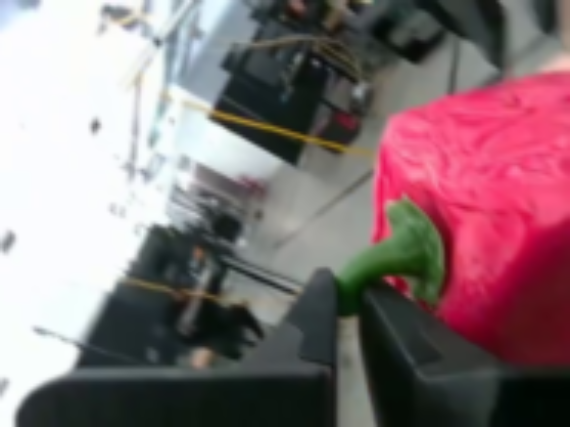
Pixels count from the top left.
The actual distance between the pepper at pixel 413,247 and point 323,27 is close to 4.41m.
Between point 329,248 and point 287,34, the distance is 2.33m.
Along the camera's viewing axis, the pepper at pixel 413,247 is 0.09m out.
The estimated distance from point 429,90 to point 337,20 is 1.58m.
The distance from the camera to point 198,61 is 4.74m.
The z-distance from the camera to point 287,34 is 4.12m.
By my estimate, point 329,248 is 3.56m from the camera.
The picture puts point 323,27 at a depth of 4.03m.
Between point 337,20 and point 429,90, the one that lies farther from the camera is point 337,20.
